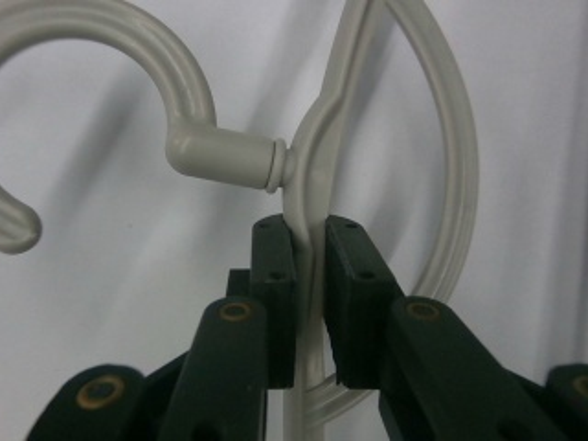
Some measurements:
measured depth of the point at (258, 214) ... 4.8 inches
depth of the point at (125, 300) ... 4.9 inches
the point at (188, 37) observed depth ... 5.2 inches
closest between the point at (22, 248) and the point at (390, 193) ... the point at (22, 248)
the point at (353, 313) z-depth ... 3.0 inches
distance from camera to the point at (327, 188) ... 3.6 inches
